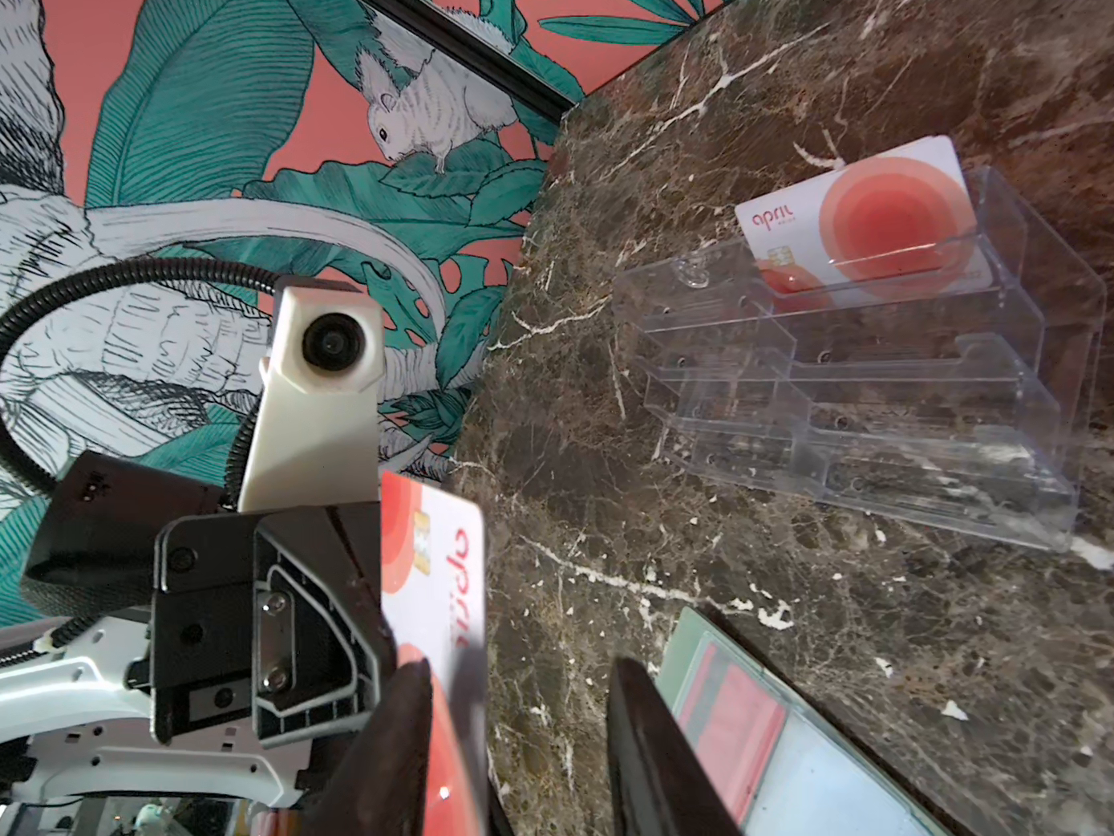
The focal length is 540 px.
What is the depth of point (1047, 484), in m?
0.215
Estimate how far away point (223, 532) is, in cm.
17.5
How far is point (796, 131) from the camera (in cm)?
39.0
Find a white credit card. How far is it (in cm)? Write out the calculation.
Pixel: (853, 233)
Opposite edges: (841, 168), (883, 300)
Apparent size = √((883 − 841)² + (300 − 168)²) = 139 px
True size ≈ 5.3 cm
Depth = focal length × true size / apparent size = 540 × 5.3 / 139 = 20.6 cm
